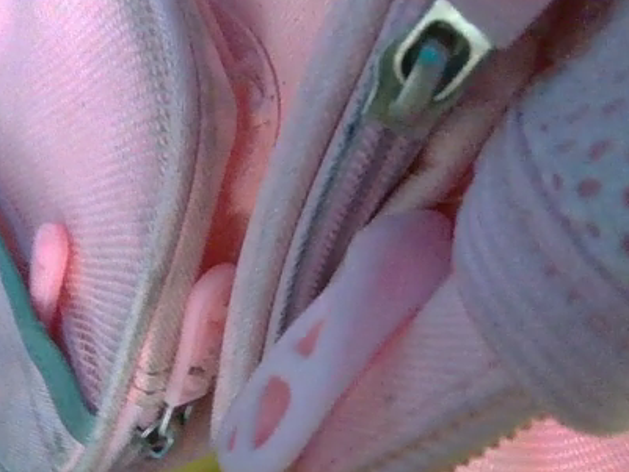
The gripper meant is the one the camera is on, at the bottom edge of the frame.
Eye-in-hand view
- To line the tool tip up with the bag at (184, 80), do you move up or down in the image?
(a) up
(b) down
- (a)
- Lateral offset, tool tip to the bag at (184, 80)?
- 1.8 cm to the left
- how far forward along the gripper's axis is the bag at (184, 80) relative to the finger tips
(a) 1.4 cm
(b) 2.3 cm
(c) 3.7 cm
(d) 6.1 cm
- (c)
